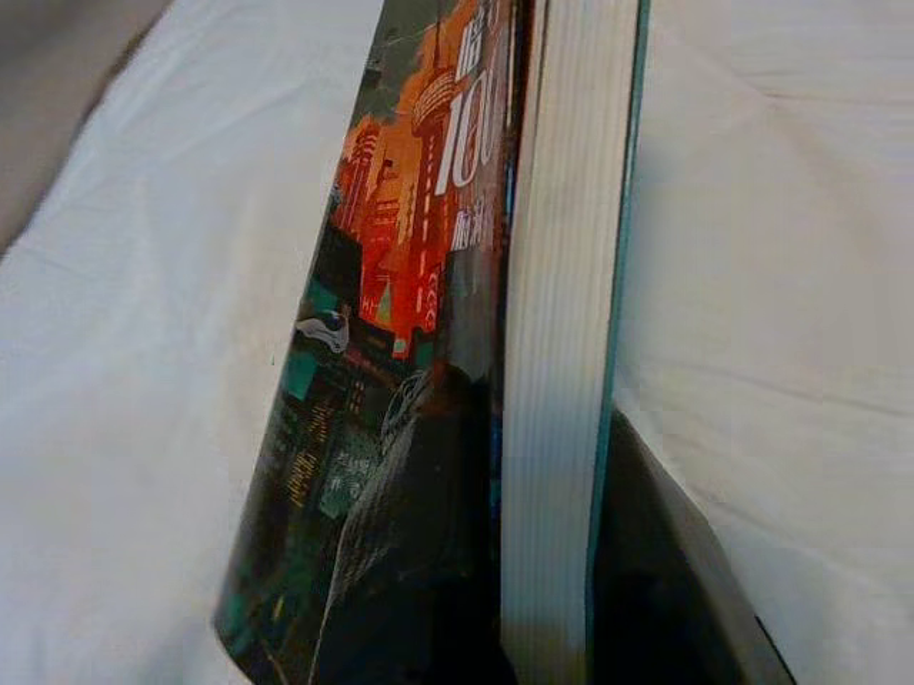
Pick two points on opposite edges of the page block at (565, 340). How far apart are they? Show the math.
Physical size ≈ 1.1 cm
Endpoints: (506, 336), (605, 344)
Size in the image = sqrt((605 - 506)^2 + (344 - 336)^2) = 99 px
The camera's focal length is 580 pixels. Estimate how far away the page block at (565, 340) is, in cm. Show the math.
Depth = focal length * physical size / size in the image = 580 * 1.1 / 99 = 6.4 cm
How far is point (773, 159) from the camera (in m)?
0.20
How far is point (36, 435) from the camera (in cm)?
23.2
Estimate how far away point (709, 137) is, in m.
0.21
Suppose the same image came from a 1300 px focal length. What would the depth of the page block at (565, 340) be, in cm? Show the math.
Depth = focal length * physical size / size in the image = 1300 * 1.1 / 99 = 14.4 cm
